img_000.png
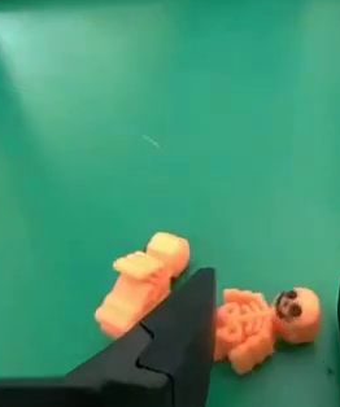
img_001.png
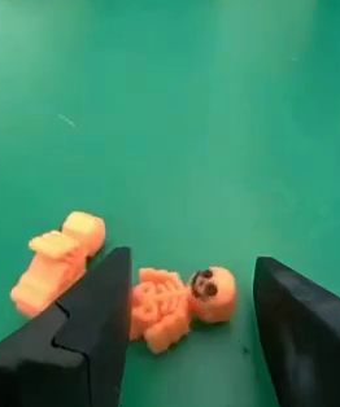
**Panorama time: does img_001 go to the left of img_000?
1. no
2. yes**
1

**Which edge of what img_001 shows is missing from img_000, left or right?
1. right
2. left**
1

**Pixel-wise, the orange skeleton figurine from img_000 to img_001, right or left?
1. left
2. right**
1

